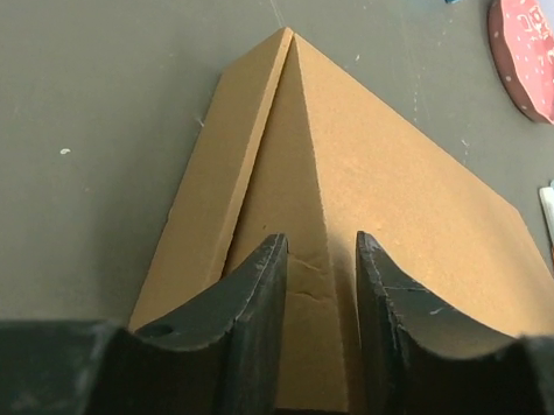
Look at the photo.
> I'd like the distance from the camera to the paper box located at (405, 187). (in inches)
Roughly 8.5 inches.
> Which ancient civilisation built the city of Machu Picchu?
The Inca civilisation.
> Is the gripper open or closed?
The gripper is open, with a gap between its two fingers.
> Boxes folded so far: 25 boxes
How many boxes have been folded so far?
So far, 25 boxes have been folded.
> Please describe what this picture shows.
A black two-fingered gripper is positioned over a brown cardboard object on a dark grey-green surface, with part of a pinkish-red object visible at the upper right.
> What's the distance to pixel (211, 127) from the camera position? (in inches)
Roughly 9.5 inches.
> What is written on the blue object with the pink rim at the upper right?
That object is pink or red, not blue.
